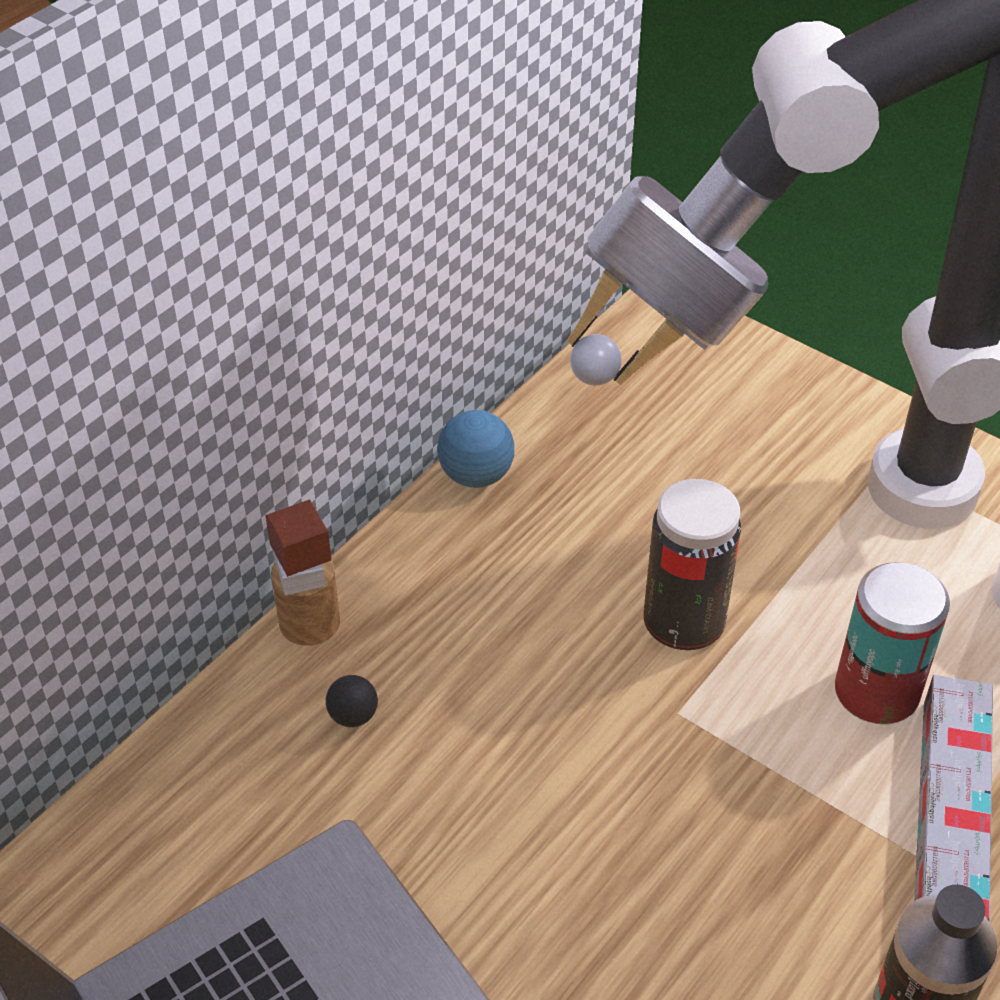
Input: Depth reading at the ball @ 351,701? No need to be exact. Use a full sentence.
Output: Measured from the camera, the ball @ 351,701 is 1.2 m away.
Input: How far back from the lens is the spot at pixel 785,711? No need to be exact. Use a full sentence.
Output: Seen from the camera, the spot at pixel 785,711 lies at a depth of 1.3 m.
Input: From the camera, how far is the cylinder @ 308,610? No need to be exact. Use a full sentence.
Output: The cylinder @ 308,610 is at a depth of 1.3 m.
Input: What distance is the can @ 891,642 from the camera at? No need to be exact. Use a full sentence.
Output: From the viewpoint of this photo, the can @ 891,642 is 1.2 m away.
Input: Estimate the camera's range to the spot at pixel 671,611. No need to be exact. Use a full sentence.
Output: The photo places the spot at pixel 671,611 at a depth of 1.3 m.
